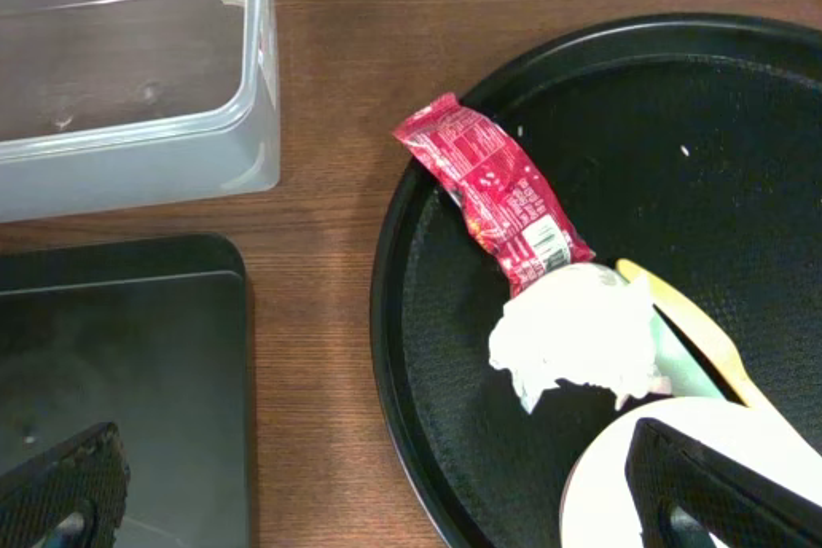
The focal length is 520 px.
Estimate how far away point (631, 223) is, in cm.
29.3
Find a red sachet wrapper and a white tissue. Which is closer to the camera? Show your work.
Red sachet wrapper: at (469, 153), depth ~ 27.6 cm
White tissue: at (572, 333), depth ~ 24.7 cm
Compare the depths: 24.7 < 27.6
Answer: white tissue
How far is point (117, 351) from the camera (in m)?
0.289
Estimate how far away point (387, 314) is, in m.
0.271
